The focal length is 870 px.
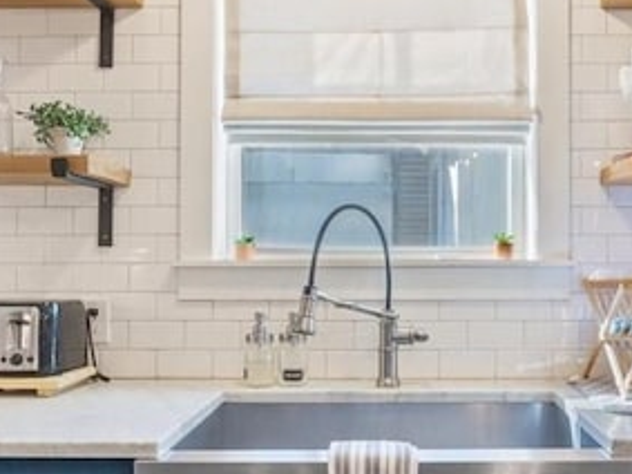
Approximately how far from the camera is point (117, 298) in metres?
2.38

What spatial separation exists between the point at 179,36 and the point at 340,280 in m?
0.78

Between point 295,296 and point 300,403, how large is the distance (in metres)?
0.31

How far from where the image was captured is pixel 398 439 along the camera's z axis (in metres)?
2.15

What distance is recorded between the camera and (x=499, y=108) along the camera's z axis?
2289 mm

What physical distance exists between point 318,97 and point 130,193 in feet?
1.84

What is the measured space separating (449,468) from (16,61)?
63.3 inches

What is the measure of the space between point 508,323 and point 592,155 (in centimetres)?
50

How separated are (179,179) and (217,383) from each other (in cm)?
55

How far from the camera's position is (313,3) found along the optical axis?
2.37 meters

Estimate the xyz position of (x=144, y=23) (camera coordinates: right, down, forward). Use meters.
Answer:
(-0.45, -0.57, 2.38)

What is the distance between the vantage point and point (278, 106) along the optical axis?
2.35 metres

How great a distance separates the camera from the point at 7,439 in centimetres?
162

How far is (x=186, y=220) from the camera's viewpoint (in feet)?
7.75

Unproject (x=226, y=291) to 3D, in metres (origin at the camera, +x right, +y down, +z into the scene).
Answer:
(-0.23, 0.15, 2.34)

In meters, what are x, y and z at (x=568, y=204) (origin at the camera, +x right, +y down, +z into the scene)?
(0.67, -0.09, 2.28)

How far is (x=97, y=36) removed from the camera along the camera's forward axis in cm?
239

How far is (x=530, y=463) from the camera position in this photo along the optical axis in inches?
61.1
